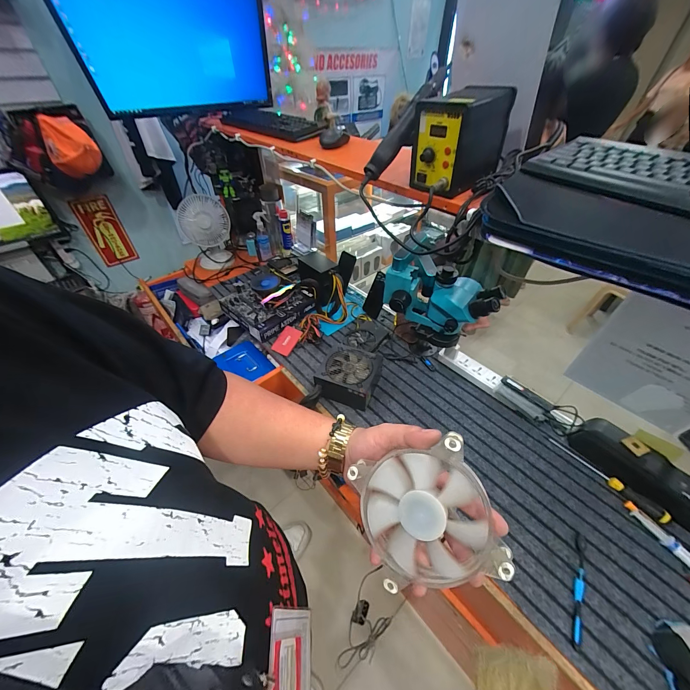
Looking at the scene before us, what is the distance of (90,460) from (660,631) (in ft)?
2.873

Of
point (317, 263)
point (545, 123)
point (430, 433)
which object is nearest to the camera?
point (430, 433)

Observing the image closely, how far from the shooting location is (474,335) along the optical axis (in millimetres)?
2263

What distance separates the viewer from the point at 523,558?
0.582 meters

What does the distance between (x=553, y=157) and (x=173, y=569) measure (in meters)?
0.668

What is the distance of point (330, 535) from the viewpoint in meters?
1.268

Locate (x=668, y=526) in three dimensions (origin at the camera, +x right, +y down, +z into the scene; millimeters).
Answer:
(673, 379, 613)

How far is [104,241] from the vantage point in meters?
1.647

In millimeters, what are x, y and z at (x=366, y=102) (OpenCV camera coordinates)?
(165, -1853, 2247)

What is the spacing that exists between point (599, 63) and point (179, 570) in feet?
7.225

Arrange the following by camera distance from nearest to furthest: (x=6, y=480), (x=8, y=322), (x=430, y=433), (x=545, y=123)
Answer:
(x=6, y=480) → (x=8, y=322) → (x=430, y=433) → (x=545, y=123)

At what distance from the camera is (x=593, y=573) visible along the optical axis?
56.2 cm

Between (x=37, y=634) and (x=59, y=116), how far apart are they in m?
1.763

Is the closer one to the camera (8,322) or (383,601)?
(8,322)

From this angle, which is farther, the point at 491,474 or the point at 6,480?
the point at 491,474

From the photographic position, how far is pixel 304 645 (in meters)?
0.347

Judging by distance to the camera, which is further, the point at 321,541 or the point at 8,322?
the point at 321,541

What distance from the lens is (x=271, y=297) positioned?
1040 mm

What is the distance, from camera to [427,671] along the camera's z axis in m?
0.979

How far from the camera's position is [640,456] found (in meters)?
0.637

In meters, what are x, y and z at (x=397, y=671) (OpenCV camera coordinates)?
(0.178, 1.110, 1.001)

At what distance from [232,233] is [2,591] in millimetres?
1542

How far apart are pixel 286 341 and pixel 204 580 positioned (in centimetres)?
79.0
